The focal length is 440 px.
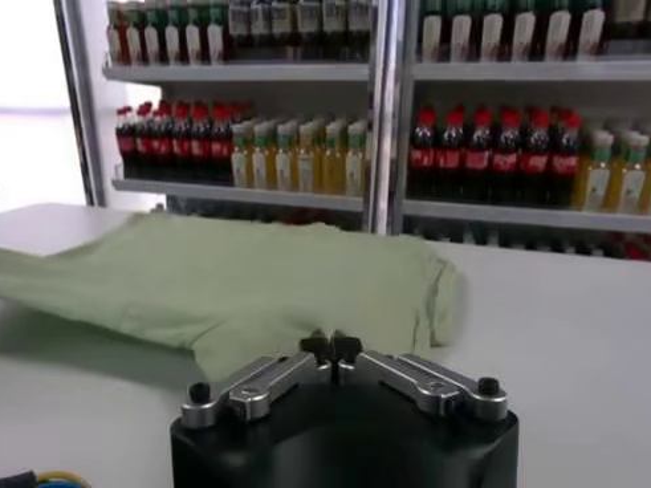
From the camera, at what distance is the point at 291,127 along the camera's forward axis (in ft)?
4.258

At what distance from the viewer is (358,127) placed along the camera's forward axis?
124.1 centimetres

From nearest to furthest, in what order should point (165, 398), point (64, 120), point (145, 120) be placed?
point (165, 398) → point (145, 120) → point (64, 120)

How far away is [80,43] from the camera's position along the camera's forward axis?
1368mm

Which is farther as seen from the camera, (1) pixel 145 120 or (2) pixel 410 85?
(1) pixel 145 120

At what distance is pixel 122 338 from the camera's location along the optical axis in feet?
1.444

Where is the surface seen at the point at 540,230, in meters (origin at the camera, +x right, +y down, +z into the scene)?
(0.651, -0.042, 1.339)

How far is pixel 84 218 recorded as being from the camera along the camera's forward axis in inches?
32.33

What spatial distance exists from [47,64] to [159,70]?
1353 mm

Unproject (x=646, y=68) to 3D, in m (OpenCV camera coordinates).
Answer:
(0.724, -0.396, 1.001)

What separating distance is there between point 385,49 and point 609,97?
756 millimetres

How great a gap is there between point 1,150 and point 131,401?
284.2 cm

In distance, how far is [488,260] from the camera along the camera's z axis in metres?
0.638

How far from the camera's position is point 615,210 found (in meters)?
1.099

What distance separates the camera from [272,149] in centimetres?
133.2

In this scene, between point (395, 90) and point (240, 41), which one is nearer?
point (395, 90)

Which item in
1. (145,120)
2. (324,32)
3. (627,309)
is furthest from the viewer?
(145,120)

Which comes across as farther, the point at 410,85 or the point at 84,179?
the point at 84,179

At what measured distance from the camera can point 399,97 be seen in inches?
43.17

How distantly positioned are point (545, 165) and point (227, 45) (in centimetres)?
94.8

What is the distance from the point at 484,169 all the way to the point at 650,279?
24.76 inches

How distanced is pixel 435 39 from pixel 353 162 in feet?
1.231

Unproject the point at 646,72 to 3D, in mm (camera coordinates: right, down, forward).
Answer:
(728, -389, 1005)
